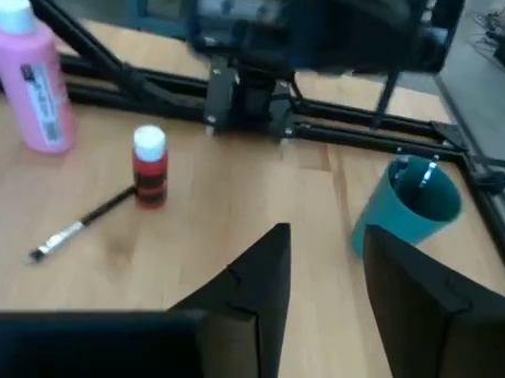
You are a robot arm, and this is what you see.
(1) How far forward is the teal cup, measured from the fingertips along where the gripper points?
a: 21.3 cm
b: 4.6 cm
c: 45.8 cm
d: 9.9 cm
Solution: a
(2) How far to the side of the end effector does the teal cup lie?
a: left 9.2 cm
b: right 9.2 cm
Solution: b
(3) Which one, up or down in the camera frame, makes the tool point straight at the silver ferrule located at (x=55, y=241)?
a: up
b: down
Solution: b
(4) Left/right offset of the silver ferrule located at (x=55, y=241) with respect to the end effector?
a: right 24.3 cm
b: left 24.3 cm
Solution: b
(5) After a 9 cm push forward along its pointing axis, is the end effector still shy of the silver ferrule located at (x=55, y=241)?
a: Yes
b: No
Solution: a
